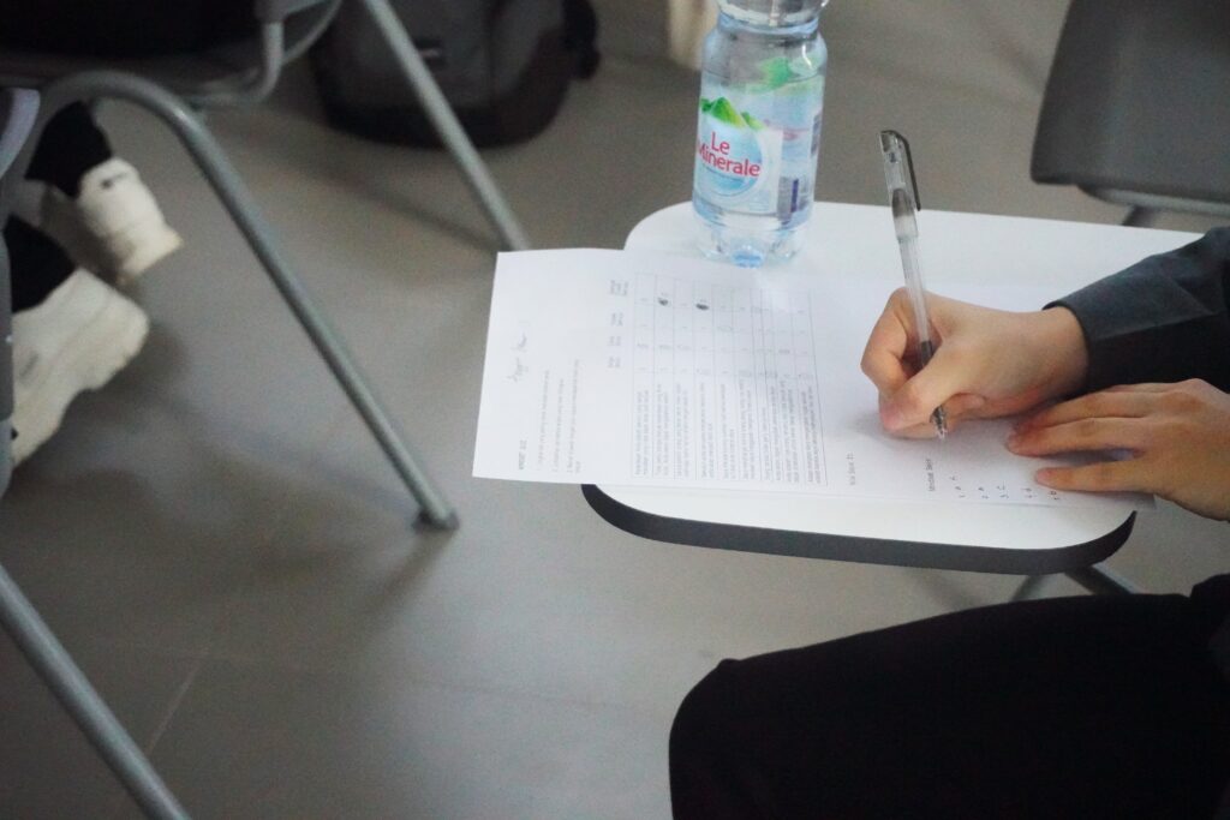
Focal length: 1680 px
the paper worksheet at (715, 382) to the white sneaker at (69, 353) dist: 72.5 cm.
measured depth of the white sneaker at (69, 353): 129.9 cm.
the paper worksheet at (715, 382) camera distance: 74.5 cm.
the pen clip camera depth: 74.3 cm.
